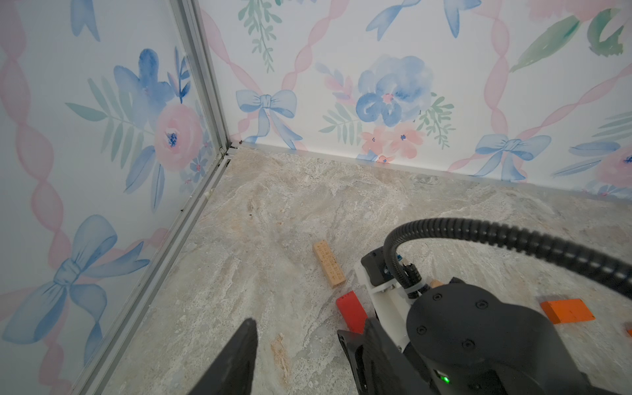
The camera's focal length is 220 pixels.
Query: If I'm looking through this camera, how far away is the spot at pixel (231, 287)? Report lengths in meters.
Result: 0.340 meters
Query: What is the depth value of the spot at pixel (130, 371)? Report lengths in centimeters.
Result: 27.2 centimeters
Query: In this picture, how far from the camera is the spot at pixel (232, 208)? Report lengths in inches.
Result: 16.9 inches
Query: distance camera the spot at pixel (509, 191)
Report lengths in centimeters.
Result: 50.9 centimeters
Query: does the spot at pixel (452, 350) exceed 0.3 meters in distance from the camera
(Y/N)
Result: N
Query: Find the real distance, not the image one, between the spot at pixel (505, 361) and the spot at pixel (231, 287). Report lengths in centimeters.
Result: 32.3 centimeters
